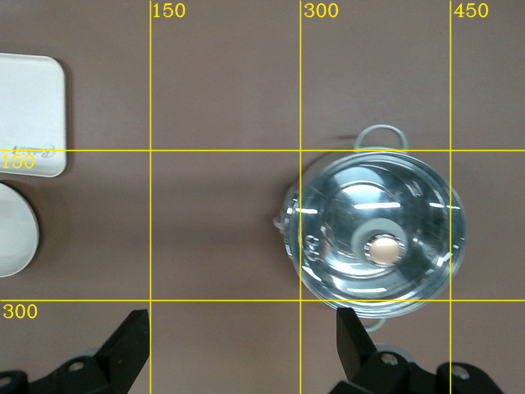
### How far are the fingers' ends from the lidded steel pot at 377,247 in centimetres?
28.0 cm

